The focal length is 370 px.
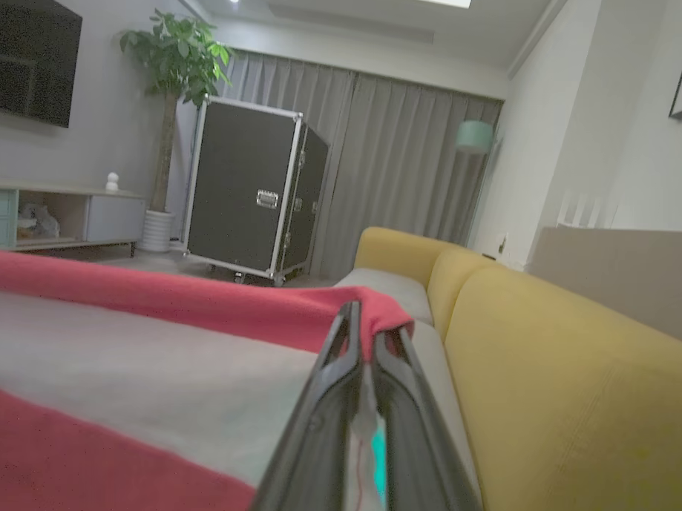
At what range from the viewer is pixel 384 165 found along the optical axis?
3.56 metres

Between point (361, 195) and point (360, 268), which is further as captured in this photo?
point (361, 195)

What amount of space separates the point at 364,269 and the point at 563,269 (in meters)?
1.52

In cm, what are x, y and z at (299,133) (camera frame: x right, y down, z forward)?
(-27.8, -82.4, 258.4)

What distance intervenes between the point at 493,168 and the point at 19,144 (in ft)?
10.70

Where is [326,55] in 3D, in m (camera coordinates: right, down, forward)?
(-0.124, -1.840, 3.527)

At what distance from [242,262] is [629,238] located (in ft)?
7.64

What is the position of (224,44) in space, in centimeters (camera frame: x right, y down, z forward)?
(-110.4, -201.2, 368.8)

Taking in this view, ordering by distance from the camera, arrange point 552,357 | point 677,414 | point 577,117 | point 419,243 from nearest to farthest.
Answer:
point 677,414 < point 552,357 < point 577,117 < point 419,243

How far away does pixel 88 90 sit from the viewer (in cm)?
267.9

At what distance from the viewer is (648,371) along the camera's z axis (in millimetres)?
459

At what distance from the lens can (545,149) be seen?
1798mm

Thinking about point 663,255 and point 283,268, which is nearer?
point 663,255

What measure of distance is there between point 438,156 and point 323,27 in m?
1.57

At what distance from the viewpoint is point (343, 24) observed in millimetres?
3323

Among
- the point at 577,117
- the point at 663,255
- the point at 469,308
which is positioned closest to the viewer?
the point at 663,255

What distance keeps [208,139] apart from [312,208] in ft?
3.26

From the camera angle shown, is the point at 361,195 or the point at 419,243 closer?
the point at 419,243

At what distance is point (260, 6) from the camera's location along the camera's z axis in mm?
3365

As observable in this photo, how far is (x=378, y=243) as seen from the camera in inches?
110.23

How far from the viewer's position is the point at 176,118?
3.39 meters

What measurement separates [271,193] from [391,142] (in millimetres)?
1458

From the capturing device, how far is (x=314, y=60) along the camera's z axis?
11.647 feet
